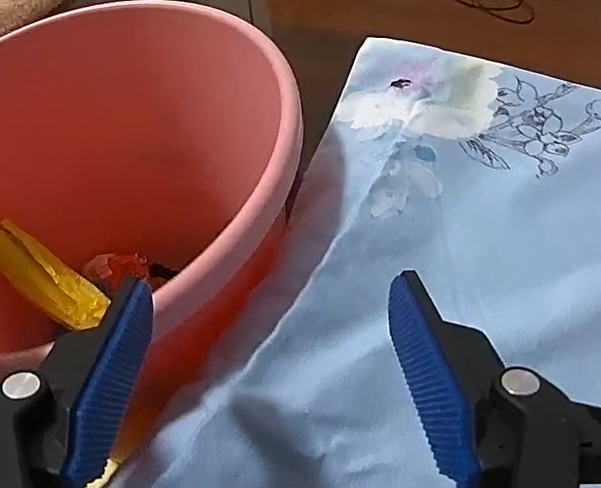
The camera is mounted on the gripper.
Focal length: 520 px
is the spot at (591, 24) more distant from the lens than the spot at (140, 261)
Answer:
Yep
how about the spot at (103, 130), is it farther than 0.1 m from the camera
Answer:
Yep
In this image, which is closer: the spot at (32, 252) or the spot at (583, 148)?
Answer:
spot at (583, 148)
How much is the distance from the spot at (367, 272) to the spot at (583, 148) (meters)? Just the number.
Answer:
0.125
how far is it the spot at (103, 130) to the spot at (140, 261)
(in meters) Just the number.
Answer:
0.109
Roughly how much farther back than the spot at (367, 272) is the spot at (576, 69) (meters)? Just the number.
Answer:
0.881
